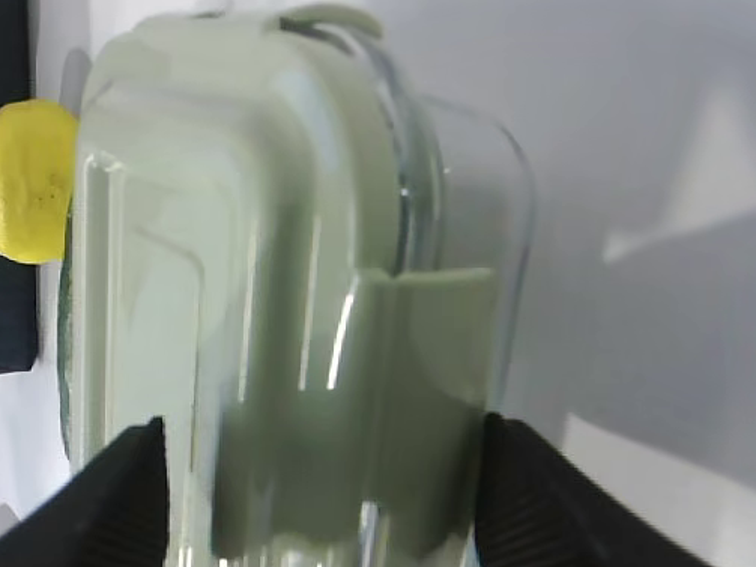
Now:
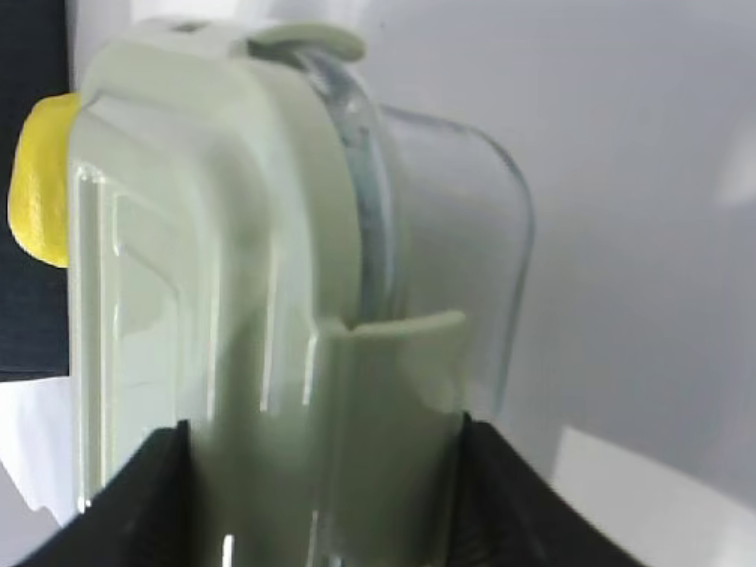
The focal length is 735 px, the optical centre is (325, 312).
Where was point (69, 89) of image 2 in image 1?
[31, 96]
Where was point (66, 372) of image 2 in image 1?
[27, 366]
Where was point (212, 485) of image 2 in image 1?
moved
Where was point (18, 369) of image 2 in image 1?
out of view
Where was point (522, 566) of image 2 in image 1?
on the gripper
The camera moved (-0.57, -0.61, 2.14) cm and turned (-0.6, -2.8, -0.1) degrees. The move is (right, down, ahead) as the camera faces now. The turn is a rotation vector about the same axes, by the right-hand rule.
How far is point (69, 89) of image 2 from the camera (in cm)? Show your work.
Same point in image 1: (31, 96)
Lens distortion: small
Corrected for the turn = (31, 96) rotated by (0.6, 2.8, 0.1) degrees = (71, 91)
Parallax in x = 71 - 69 = 2 px, too small to triangulate
Estimated depth ≈ 34.3 cm
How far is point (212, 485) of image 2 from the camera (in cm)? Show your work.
Same point in image 1: it moved, so can't triangulate
Estimated depth ≈ 10.2 cm
